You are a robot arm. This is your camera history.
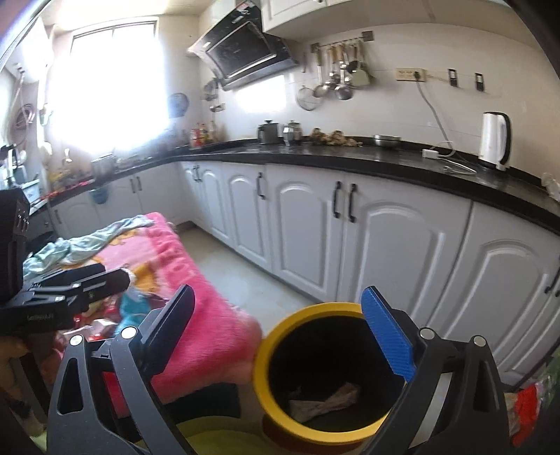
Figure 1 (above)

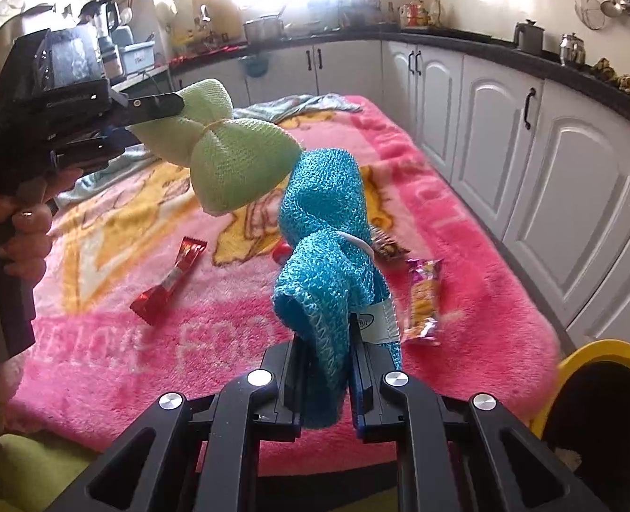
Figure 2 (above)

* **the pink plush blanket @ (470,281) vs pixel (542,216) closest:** the pink plush blanket @ (470,281)
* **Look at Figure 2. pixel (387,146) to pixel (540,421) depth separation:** 0.27 m
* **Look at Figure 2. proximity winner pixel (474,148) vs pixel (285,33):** pixel (474,148)
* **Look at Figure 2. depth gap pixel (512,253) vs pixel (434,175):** 0.45 m
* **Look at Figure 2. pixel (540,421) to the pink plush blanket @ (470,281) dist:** 0.16 m
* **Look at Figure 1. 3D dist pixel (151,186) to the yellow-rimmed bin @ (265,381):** 1.84 m
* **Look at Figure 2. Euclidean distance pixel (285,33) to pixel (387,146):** 1.63 m
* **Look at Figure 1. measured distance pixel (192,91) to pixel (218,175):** 1.65 m
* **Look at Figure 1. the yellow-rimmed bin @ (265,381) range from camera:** 0.26 m
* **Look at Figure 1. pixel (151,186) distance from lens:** 1.62 m
